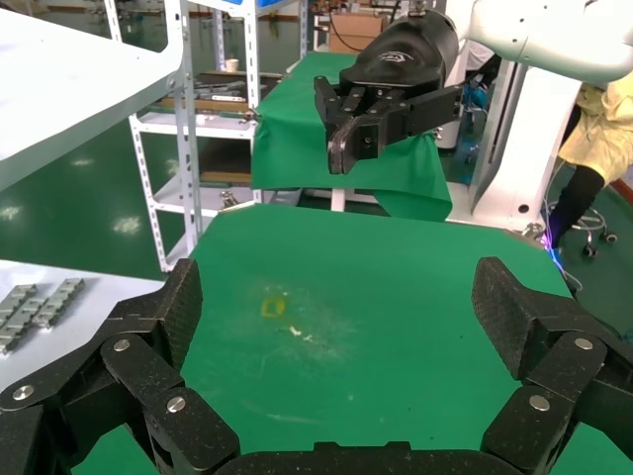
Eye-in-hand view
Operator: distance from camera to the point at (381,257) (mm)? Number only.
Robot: 724
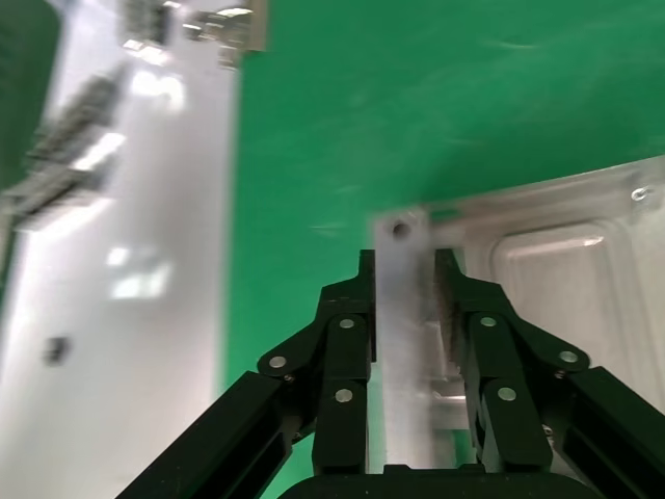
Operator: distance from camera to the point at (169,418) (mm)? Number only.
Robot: 417
